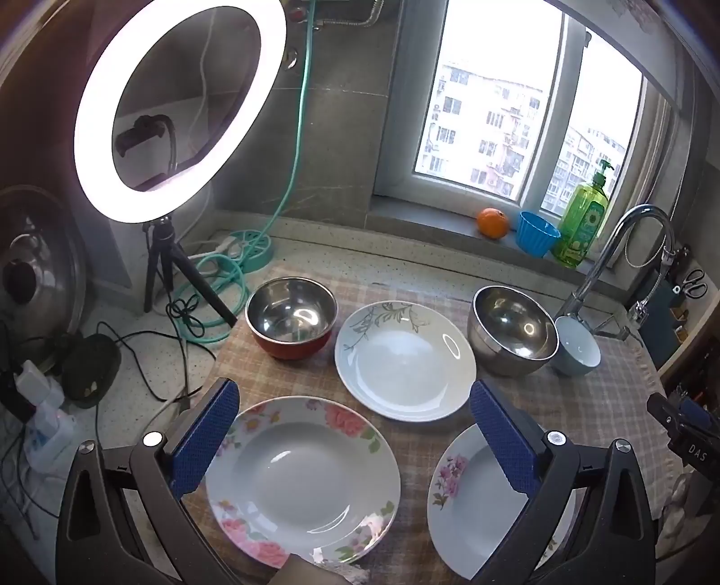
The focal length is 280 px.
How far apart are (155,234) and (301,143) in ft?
1.038

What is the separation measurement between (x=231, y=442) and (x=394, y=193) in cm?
58.8

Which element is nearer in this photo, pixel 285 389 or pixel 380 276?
pixel 285 389

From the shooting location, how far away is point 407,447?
26.8cm

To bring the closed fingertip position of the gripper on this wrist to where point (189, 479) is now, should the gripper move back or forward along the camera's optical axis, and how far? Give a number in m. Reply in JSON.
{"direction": "back", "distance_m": 0.072}

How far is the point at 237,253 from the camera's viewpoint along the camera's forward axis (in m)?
0.468

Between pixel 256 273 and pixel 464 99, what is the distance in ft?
1.913

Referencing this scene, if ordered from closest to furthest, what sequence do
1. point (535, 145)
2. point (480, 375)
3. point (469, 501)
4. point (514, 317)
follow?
point (469, 501)
point (480, 375)
point (514, 317)
point (535, 145)

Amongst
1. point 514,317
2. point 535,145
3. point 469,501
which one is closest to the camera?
point 469,501

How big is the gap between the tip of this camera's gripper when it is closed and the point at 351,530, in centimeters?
18.2

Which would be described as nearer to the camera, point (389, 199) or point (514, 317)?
point (514, 317)

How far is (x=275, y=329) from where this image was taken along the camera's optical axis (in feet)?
1.101

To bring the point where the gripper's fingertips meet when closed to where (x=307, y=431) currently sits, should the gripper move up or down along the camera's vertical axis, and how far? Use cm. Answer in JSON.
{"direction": "down", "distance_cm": 10.0}

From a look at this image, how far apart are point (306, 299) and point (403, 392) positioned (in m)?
0.171

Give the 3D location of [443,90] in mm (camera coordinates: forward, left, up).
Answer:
(459, -195, 459)

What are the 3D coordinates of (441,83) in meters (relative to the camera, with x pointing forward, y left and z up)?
(0.448, -0.190, 0.471)

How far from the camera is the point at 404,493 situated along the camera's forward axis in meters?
0.229

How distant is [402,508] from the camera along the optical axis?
217mm

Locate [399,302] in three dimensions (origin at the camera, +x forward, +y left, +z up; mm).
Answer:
(390, -64, -5)

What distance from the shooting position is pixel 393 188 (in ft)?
1.990

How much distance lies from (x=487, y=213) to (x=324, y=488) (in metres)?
0.568

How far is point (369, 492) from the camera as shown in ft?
0.712

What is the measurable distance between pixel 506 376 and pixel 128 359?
564 mm

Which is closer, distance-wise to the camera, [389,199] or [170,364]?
[170,364]

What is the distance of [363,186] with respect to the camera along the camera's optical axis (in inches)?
19.76

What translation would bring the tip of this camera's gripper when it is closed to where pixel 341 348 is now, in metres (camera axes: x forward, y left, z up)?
(0.199, 0.016, -0.025)

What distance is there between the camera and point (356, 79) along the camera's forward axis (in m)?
0.363
